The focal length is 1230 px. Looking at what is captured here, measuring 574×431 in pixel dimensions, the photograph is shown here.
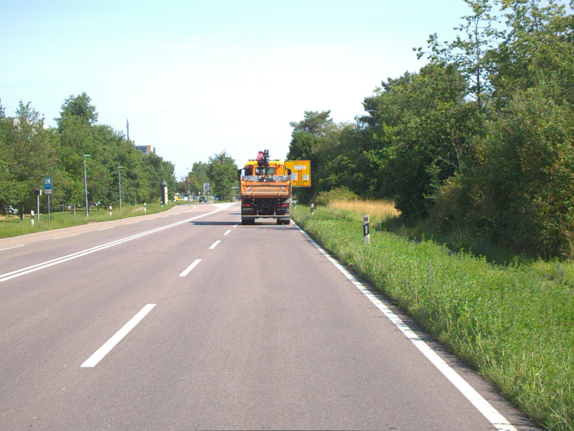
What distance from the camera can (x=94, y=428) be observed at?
8115 millimetres

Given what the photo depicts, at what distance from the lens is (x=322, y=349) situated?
12.0 meters

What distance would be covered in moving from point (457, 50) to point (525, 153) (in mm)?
22824

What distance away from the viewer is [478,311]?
12.3 meters

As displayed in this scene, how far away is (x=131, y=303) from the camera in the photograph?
55.9ft

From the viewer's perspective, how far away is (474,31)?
53.7m

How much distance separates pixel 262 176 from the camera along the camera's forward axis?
6474 cm

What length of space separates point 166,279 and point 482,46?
109 feet

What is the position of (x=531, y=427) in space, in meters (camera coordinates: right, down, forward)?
(1.60, 1.38, 8.10)

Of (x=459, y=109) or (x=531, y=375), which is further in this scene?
(x=459, y=109)

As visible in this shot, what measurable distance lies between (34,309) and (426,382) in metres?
7.46

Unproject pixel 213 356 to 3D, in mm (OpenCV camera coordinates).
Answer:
(-694, 1319, 11611)

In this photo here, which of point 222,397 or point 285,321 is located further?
point 285,321

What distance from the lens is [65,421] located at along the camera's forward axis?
827 cm

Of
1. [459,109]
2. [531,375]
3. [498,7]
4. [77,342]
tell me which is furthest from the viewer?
[498,7]

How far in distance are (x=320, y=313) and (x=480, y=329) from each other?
4.29 m

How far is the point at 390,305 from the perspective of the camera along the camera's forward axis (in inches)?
658

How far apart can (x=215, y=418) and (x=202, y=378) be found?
6.22 feet

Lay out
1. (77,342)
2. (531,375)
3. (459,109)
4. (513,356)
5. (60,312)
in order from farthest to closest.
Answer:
(459,109)
(60,312)
(77,342)
(513,356)
(531,375)

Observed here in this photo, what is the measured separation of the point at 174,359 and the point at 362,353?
1.81 metres

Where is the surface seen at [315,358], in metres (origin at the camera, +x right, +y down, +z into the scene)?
(0.26, 1.32, 11.40)

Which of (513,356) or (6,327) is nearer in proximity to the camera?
(513,356)

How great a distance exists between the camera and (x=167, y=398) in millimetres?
9214
